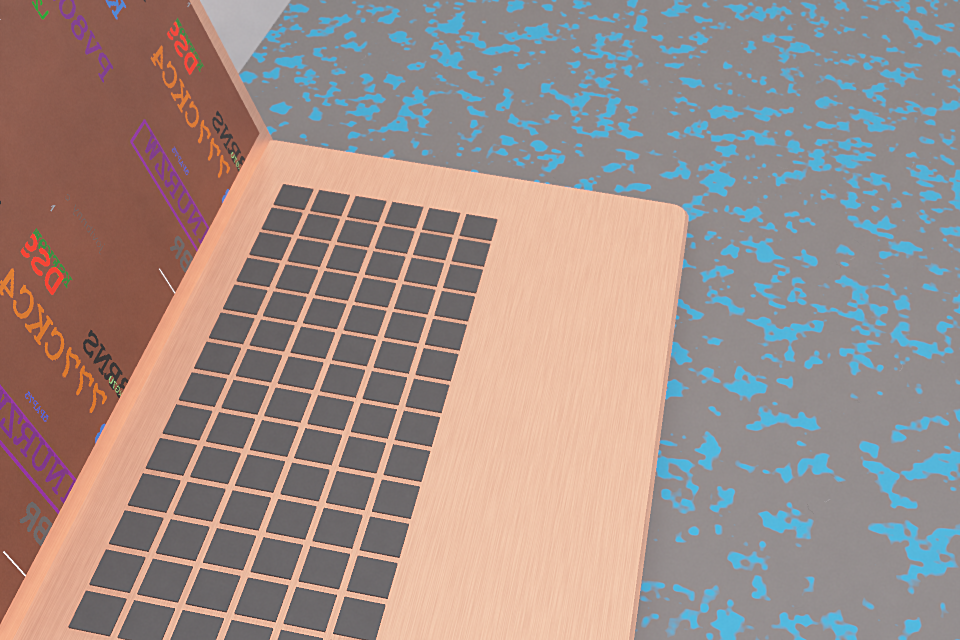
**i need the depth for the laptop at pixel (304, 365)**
Estimated at 57.4 centimetres.

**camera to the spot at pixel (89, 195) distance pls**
Maybe 54.1 centimetres.

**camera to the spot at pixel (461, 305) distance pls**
60.5 centimetres or so.

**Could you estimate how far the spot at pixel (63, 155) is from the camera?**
Maybe 52.8 centimetres.

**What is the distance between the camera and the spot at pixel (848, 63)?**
Maybe 78.4 centimetres.

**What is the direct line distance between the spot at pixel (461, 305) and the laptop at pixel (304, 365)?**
approx 8.0 centimetres

